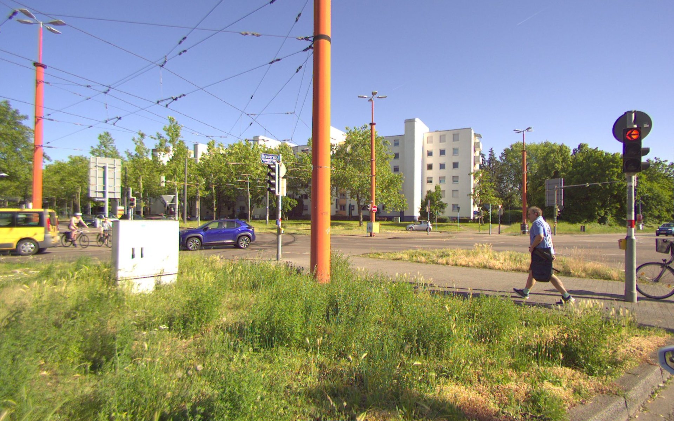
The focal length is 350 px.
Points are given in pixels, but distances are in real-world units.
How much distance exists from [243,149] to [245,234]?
39.0 meters

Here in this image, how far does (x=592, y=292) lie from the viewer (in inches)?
275

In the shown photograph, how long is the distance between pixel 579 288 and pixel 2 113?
7719cm

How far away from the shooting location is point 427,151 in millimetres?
76916

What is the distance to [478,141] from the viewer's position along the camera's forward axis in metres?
73.3

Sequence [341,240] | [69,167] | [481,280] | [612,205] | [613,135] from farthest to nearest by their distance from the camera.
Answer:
[612,205], [69,167], [341,240], [481,280], [613,135]

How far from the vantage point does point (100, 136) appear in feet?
180

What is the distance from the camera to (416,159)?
70774 millimetres

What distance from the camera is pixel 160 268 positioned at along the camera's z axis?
710cm

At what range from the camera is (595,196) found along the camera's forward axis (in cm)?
5563

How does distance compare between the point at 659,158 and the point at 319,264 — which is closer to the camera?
the point at 319,264

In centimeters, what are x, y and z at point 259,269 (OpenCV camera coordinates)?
(-178, 122, 769)

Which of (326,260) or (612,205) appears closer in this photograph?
(326,260)

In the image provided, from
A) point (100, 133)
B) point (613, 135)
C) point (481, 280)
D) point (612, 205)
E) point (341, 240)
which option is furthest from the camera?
point (612, 205)

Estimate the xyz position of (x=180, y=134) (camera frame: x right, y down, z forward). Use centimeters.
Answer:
(-2152, -1026, 4687)

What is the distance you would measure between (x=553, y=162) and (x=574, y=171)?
15.4 m

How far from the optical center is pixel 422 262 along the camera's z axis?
11.4 m

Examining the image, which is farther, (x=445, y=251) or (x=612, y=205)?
(x=612, y=205)

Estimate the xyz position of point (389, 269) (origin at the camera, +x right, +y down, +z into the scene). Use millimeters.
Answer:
(1413, 1544, 9817)

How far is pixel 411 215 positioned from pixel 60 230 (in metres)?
61.5

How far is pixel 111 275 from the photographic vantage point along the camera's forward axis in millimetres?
6507

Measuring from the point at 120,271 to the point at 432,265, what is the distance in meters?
8.23

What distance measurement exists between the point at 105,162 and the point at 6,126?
43.1 m
